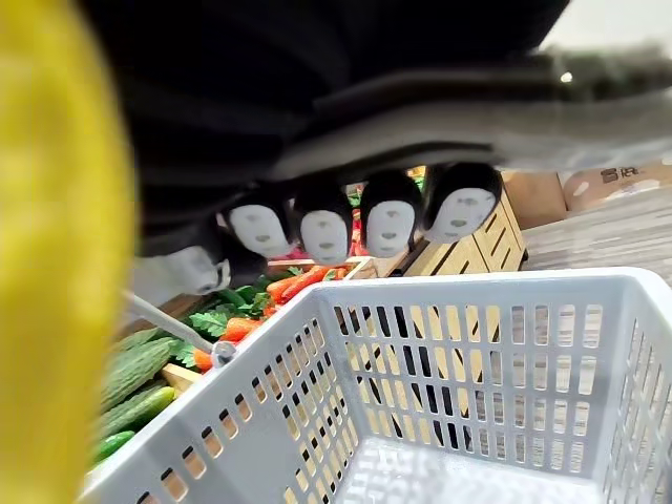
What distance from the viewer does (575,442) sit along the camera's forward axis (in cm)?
23.9

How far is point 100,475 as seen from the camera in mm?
162

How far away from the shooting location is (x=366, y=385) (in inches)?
12.36

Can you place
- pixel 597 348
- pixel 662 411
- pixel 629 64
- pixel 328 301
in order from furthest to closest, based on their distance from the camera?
pixel 328 301
pixel 597 348
pixel 662 411
pixel 629 64

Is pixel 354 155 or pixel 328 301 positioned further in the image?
pixel 328 301

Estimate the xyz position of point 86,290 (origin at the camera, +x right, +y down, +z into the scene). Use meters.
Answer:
(-0.047, 0.005, 0.062)

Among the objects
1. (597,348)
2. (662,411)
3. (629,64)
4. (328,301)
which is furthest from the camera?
(328,301)

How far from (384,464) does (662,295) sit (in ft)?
0.85

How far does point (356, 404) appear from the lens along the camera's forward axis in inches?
12.92

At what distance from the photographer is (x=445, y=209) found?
79 millimetres

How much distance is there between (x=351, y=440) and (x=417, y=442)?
0.07 meters

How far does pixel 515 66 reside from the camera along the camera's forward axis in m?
0.05

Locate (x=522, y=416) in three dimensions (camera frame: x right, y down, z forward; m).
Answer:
(0.161, 0.125, 0.260)

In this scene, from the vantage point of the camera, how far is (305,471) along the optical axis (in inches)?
10.73

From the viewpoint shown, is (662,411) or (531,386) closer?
(662,411)

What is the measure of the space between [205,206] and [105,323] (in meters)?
0.03

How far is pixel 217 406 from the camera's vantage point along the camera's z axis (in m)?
0.21

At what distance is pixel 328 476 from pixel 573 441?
20.5 cm

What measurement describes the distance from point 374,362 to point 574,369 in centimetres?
15.0

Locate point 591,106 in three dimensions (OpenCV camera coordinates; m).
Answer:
(0.046, -0.027, 0.055)

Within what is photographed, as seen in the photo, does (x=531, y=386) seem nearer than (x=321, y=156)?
No

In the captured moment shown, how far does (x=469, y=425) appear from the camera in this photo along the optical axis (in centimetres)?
28.1

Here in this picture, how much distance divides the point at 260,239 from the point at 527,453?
0.996 feet
